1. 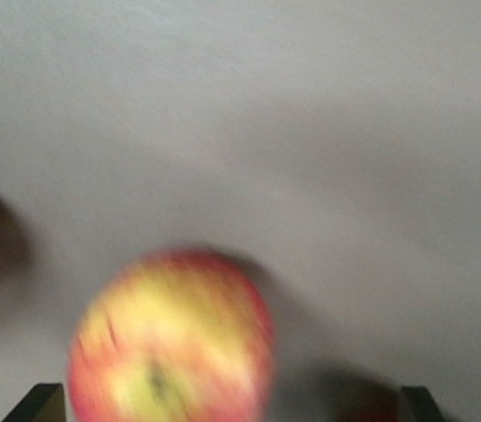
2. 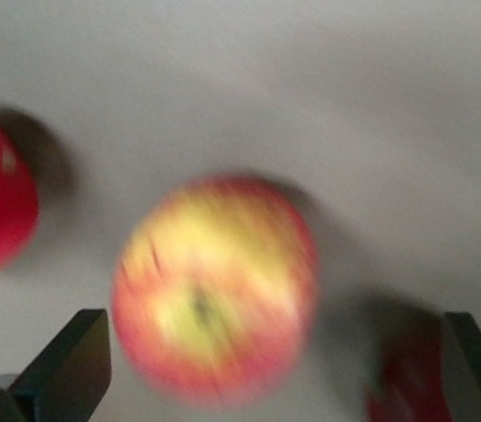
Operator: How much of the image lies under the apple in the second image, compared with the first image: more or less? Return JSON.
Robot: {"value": "more"}
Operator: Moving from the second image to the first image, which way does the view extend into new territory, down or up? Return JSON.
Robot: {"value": "up"}
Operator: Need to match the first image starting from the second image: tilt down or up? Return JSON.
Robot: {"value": "up"}
